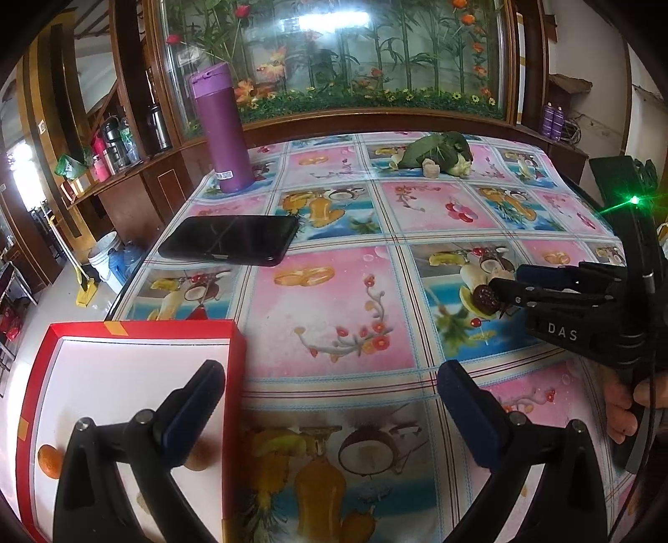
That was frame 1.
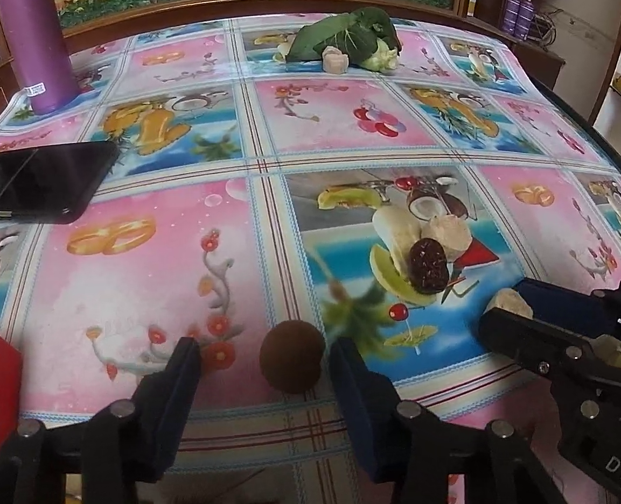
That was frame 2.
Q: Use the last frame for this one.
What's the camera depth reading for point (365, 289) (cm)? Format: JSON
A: {"value_cm": 14.9}
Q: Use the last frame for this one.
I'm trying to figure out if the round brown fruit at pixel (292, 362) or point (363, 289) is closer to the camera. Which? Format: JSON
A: {"value": "round brown fruit at pixel (292, 362)"}
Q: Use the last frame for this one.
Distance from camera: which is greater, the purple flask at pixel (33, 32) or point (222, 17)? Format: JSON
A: {"value": "point (222, 17)"}
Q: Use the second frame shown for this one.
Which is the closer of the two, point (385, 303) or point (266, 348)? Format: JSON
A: {"value": "point (266, 348)"}
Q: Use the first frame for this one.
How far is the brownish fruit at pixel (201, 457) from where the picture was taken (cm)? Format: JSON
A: {"value_cm": 11.9}
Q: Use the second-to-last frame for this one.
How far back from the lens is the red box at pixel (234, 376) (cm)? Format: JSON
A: {"value_cm": 14.5}
